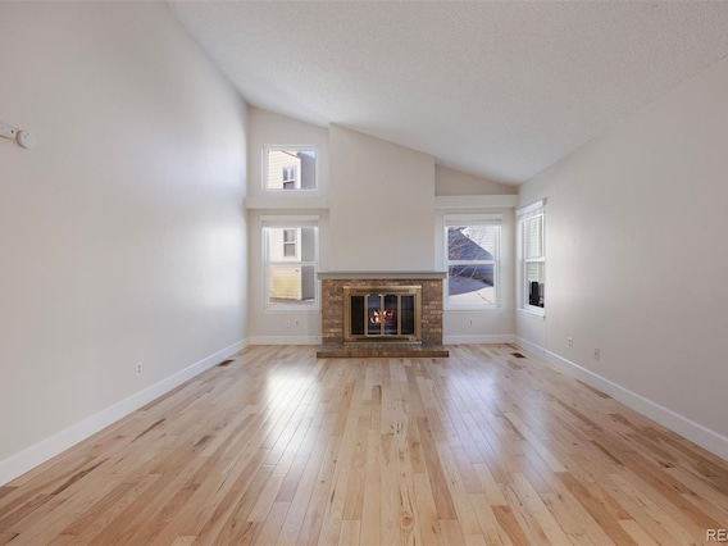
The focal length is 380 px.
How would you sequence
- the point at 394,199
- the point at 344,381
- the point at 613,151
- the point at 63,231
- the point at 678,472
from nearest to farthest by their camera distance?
the point at 678,472, the point at 63,231, the point at 613,151, the point at 344,381, the point at 394,199

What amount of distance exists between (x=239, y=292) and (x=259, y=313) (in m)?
0.58

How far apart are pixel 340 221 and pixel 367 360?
2087 millimetres

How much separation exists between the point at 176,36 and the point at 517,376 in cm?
504

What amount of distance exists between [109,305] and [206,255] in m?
1.71

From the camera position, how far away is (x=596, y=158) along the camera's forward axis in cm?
364

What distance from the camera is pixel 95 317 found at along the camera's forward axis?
9.27 feet

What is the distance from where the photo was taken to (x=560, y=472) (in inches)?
81.7

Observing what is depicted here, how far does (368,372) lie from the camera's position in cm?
443

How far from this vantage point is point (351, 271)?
5680 millimetres

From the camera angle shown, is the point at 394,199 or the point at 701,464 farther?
the point at 394,199

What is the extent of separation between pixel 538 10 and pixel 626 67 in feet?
2.54

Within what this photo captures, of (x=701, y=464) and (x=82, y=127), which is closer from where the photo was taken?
(x=701, y=464)

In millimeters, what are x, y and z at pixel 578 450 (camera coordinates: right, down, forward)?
(1343, 1109, 2330)

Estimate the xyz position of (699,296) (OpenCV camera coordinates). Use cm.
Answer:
(218, 15, 239)

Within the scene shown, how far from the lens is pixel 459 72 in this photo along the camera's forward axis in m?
3.37

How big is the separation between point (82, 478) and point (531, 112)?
438 centimetres

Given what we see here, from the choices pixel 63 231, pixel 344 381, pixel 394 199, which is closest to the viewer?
pixel 63 231

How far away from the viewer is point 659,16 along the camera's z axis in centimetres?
209

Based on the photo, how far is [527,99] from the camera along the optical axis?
3.41m

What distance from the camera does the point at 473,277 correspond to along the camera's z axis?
611 cm

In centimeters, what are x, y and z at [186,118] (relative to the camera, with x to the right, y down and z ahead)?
(-190, -166, 418)

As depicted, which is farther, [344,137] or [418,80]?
[344,137]
